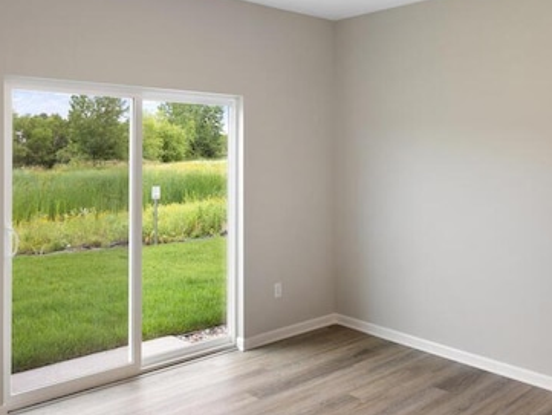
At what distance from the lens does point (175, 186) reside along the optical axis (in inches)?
163

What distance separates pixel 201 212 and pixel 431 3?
7.41 ft

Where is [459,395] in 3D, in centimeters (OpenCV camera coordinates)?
(116, 119, 358)

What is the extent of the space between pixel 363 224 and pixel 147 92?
207 cm

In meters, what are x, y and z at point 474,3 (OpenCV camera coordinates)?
(1.35, -1.37, 4.07)

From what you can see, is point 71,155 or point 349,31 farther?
point 349,31

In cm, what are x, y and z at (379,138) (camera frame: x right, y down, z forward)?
(84, -55, 473)

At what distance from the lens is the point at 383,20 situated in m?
4.66

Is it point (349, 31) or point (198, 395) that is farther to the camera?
point (349, 31)

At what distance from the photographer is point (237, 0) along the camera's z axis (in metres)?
4.33

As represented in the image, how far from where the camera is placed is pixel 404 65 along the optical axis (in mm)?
4526

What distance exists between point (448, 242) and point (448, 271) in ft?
0.71

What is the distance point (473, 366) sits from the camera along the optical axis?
4077 mm

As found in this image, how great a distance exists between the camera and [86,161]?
3.66 metres

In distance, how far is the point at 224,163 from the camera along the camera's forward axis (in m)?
4.48

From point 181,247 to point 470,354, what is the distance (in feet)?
7.34

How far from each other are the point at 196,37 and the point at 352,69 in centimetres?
146

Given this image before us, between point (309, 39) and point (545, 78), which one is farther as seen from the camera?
point (309, 39)

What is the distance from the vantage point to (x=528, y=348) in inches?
150

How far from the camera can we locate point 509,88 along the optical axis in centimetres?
390

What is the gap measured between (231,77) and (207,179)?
771mm
